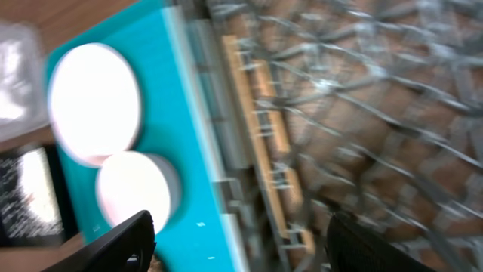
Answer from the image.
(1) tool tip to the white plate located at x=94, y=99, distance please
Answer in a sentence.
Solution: From the end effector fingertips to the white plate located at x=94, y=99 it is 389 millimeters.
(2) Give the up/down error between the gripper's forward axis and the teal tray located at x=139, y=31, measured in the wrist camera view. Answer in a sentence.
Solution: Aligning the fingers with the teal tray located at x=139, y=31, as seen in the wrist camera, takes a vertical move of 61 millimeters up.
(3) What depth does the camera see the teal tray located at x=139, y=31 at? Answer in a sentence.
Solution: The camera sees the teal tray located at x=139, y=31 at a depth of 349 millimeters.
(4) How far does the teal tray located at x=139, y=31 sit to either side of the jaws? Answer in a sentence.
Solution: The left-right offset of the teal tray located at x=139, y=31 with respect to the end effector is 145 millimeters to the left.
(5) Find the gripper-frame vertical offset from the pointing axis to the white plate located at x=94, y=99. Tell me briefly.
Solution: It's 39 millimeters down in the gripper's frame.
